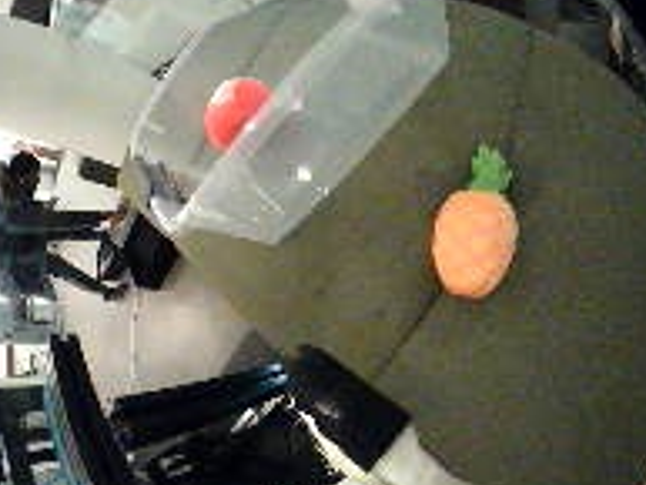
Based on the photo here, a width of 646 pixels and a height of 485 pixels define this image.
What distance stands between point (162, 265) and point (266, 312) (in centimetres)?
110.9

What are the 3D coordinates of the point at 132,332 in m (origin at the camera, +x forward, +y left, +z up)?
(1.284, 1.259, -0.582)

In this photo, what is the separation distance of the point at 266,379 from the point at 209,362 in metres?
0.803

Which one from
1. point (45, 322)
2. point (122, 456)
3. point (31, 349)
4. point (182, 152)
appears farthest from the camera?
point (45, 322)

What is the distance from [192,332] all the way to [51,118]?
1.240 metres

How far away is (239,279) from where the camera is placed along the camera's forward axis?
0.419 meters

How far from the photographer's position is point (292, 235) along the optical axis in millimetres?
390

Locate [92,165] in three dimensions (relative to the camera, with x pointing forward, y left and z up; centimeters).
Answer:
(152.3, 185.4, 76.1)

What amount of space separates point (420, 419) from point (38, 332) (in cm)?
540.5

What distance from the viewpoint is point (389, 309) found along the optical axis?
30.9 centimetres

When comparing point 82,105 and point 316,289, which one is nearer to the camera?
point 316,289

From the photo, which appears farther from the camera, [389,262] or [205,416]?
[389,262]

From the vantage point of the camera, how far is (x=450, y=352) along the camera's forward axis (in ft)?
0.885

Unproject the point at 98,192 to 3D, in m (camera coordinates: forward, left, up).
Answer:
(2.437, 2.813, 0.803)

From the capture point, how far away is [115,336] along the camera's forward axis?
138.4 cm

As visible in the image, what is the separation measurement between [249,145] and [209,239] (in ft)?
1.062

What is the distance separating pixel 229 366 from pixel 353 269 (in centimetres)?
40.9

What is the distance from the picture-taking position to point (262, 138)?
0.207m

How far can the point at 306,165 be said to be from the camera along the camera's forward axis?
11.36 inches

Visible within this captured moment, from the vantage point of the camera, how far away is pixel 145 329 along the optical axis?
122.1 centimetres

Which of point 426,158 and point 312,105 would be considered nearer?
point 312,105

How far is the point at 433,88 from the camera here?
34.7 centimetres

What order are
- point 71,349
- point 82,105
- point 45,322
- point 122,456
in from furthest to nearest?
point 45,322 > point 82,105 > point 71,349 > point 122,456
